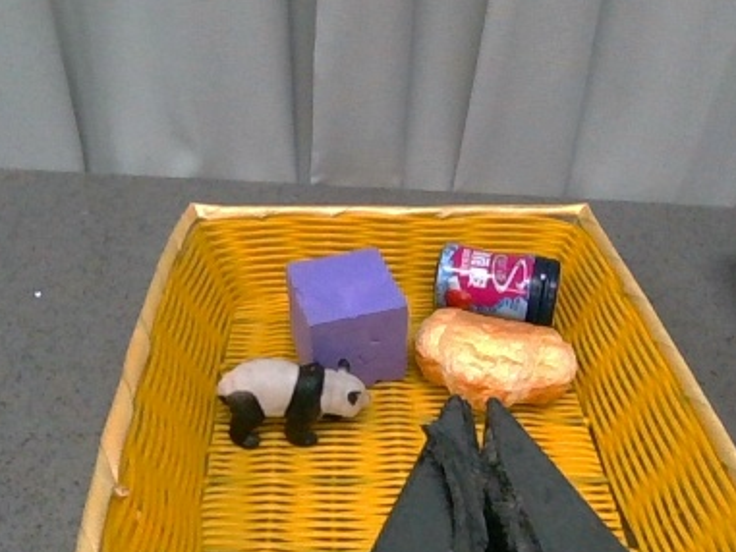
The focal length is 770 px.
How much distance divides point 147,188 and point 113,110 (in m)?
0.070

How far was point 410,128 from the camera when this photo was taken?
2.134ft

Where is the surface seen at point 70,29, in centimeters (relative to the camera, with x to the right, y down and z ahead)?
(-23.6, -19.6, 61.9)

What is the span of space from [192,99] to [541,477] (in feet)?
1.970

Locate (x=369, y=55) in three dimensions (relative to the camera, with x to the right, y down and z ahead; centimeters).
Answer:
(0.2, -16.9, 59.2)

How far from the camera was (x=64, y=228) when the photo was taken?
607 mm

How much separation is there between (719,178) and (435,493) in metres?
0.673

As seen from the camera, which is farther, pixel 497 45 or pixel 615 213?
pixel 615 213

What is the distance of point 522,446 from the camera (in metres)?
0.086

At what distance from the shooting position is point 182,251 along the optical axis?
1.595 ft

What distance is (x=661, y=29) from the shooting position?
1.942 feet

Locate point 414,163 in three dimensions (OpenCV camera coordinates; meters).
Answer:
(0.040, -0.098, 0.668)

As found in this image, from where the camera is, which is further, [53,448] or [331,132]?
[331,132]

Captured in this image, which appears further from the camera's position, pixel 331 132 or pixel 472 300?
pixel 331 132

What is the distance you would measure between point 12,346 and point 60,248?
0.368ft

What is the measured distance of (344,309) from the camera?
426mm

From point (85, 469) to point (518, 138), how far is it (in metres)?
0.418

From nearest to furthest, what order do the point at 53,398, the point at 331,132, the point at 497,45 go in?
the point at 53,398 < the point at 497,45 < the point at 331,132

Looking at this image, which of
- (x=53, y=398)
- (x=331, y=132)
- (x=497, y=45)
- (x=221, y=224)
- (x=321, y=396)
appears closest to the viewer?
(x=321, y=396)

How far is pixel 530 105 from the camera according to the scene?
0.619 m

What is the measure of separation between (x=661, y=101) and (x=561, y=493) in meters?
0.614

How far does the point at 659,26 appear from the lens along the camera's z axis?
1.936 feet

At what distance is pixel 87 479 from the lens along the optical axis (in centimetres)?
41.0
